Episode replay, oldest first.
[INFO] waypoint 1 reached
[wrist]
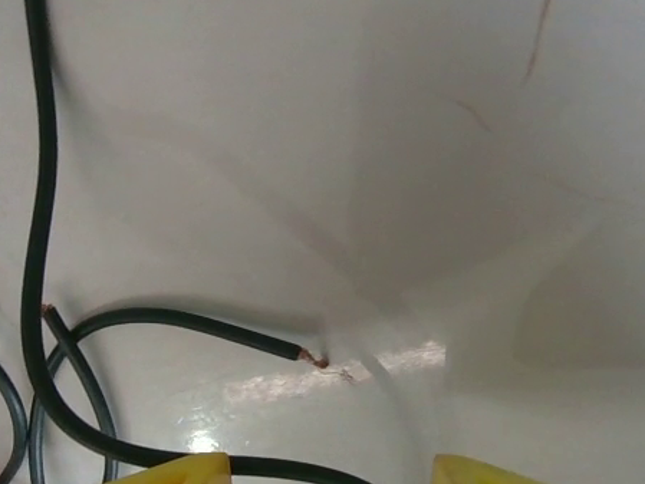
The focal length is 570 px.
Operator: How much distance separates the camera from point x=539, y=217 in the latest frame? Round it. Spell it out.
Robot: Nine centimetres
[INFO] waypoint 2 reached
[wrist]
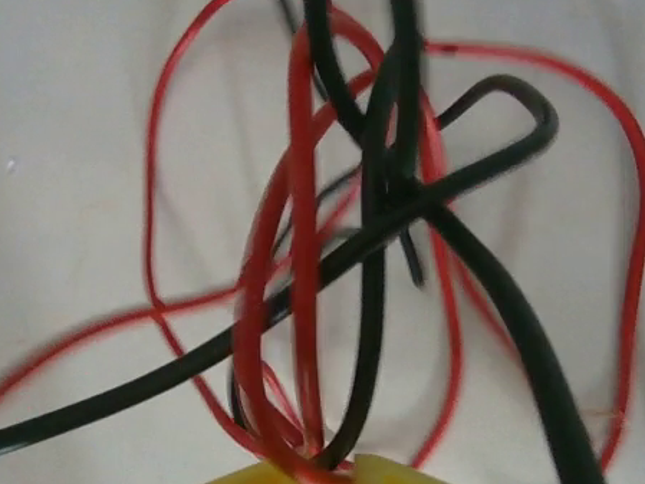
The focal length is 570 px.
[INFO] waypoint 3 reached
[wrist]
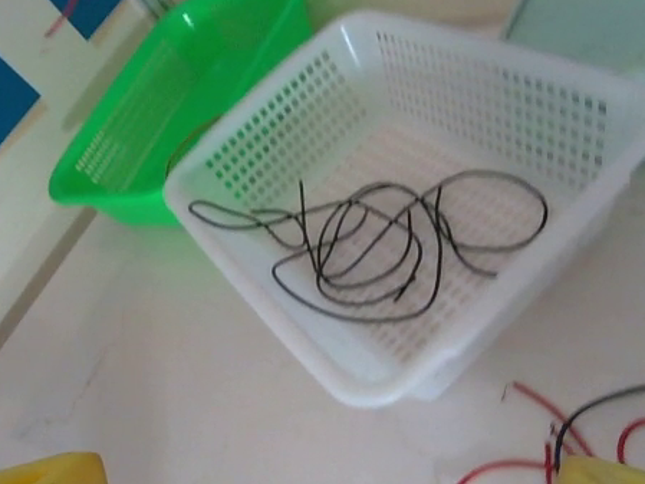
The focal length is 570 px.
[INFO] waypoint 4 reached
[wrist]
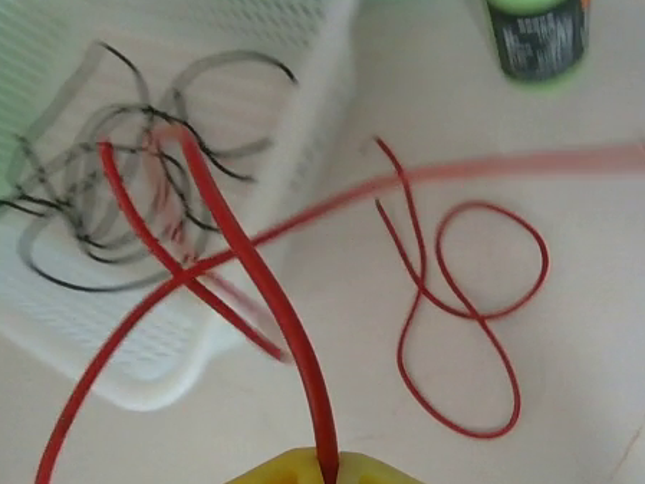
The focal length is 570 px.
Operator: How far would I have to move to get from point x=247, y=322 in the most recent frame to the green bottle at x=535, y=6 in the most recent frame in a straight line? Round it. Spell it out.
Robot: Twenty-four centimetres
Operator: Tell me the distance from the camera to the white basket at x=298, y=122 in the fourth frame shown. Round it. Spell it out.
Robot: Twenty-seven centimetres
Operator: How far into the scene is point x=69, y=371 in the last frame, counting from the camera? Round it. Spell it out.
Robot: Twenty-nine centimetres
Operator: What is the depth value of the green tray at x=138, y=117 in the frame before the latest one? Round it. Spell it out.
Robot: Seventy-seven centimetres
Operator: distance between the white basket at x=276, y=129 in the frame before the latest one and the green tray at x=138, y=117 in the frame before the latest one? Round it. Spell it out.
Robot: Thirty centimetres
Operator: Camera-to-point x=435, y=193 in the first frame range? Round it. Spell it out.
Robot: Ten centimetres
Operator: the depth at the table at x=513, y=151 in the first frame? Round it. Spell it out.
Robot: Nine centimetres
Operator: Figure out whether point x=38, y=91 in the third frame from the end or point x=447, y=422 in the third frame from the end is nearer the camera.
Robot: Point x=447, y=422 in the third frame from the end
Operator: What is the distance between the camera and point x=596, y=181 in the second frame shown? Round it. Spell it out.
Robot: Fourteen centimetres
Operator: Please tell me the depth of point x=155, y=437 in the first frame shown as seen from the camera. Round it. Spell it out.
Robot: Thirteen centimetres
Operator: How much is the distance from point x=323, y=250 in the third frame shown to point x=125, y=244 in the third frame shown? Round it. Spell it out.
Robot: Thirty-one centimetres
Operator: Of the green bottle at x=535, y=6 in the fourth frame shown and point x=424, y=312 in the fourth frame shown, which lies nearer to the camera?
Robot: The green bottle at x=535, y=6 in the fourth frame shown
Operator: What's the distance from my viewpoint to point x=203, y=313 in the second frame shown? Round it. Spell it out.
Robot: Eighteen centimetres
